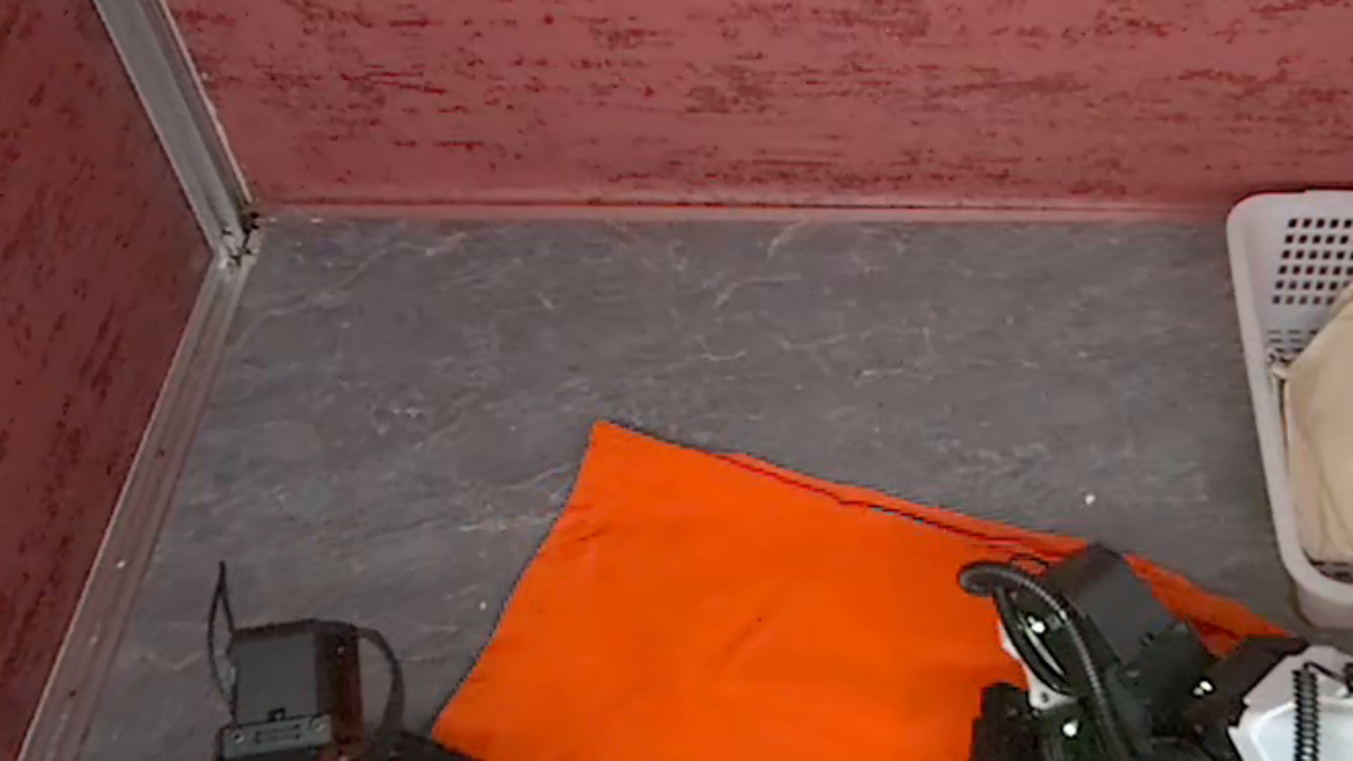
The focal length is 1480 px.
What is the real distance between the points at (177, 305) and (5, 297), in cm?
24.9
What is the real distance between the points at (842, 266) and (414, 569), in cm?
41.1
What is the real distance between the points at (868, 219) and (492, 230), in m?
0.314
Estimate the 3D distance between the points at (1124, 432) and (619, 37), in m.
0.486
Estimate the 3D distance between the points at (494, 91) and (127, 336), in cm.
33.3
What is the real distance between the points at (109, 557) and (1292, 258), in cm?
90.9
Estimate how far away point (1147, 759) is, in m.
0.710
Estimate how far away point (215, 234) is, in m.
1.258
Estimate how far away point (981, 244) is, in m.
1.226
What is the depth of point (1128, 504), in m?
1.065
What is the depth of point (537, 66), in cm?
115.2
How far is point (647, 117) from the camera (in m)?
1.191
